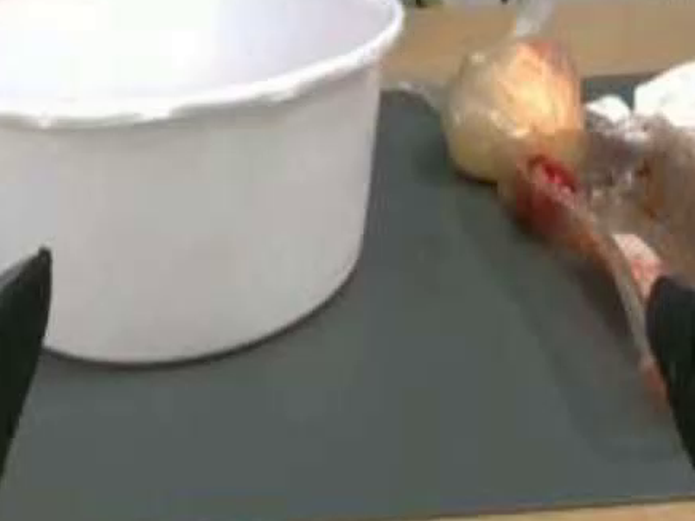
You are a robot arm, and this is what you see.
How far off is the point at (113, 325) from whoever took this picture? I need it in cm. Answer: 31.9 cm
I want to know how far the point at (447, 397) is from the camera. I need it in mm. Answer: 313 mm
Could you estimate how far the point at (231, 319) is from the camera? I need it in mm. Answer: 330 mm
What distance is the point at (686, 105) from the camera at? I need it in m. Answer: 0.485 m
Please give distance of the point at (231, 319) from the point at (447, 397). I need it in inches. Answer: 3.7 in
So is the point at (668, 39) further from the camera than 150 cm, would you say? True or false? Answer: false
